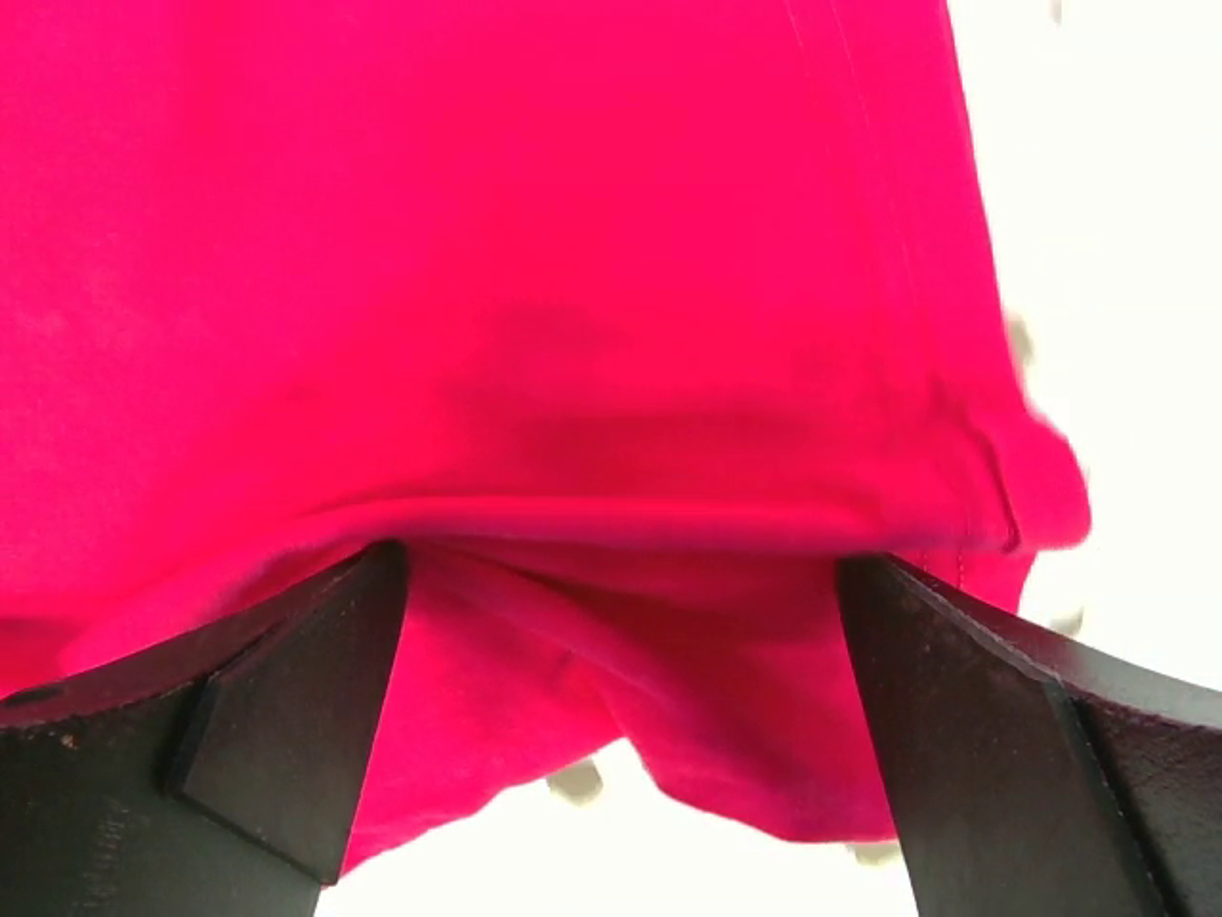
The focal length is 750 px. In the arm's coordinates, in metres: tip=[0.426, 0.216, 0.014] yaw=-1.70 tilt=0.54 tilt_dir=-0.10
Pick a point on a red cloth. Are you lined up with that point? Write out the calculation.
Red cloth: at (694, 191)
Going straight down, the gripper lands at: (624, 480)
Offset right in the image ≈ 0.016 m
Offset up in the image ≈ 0.070 m
Image right, in the arm's axes = (cos(yaw), sin(yaw)) = (cos(-1.70), sin(-1.70)) = (-0.129, -0.992)
Image up, in the arm's axes = (-sin(yaw), cos(yaw)) = (0.992, -0.129)
Move = offset right · image right + offset up · image up = 0.016 · (-0.129, -0.992) + 0.070 · (0.992, -0.129) = (0.067, -0.025) m
New position = tip + move = (0.426, 0.216) + (0.067, -0.025) = (0.493, 0.191) m
Distance to move = √(0.067² + (-0.025)²) = 0.072 m
Lined up (within 0.02 m)? 0.072 ≥ 0.02, so no
